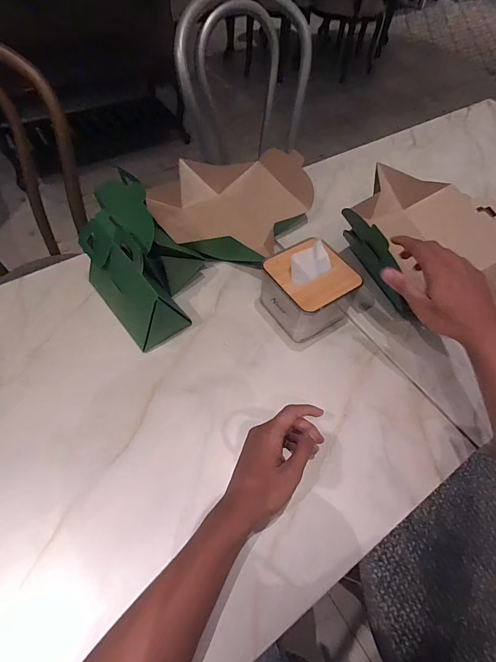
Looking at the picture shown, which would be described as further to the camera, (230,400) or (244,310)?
(244,310)

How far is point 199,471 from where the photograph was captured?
411 mm

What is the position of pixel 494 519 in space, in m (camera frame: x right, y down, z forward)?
(0.441, 0.337, 0.600)

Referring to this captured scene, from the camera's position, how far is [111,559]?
0.365 metres

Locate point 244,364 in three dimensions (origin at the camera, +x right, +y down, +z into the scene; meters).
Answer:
(-0.005, 0.048, 0.487)

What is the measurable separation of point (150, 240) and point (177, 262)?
55 millimetres

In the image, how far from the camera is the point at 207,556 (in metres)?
0.319

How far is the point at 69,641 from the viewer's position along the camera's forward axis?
1.083ft

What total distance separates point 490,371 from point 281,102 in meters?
0.969

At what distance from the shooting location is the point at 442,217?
23.86 inches

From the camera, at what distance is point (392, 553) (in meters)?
0.564

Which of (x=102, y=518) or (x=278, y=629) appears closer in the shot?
(x=278, y=629)

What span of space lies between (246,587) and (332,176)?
73.2 cm

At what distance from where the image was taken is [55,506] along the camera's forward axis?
0.383 meters

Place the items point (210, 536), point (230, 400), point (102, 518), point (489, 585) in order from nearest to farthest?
point (210, 536)
point (102, 518)
point (230, 400)
point (489, 585)

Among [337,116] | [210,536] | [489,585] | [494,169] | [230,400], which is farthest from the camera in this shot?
[337,116]

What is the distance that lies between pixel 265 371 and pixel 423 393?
224 mm

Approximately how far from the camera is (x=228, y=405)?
454mm

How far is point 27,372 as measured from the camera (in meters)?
0.470

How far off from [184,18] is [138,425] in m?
0.854

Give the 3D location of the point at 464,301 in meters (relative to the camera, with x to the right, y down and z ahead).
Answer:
(0.250, -0.034, 0.389)

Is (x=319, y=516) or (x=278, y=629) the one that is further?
(x=319, y=516)

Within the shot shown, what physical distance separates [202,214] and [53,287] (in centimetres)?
29.5
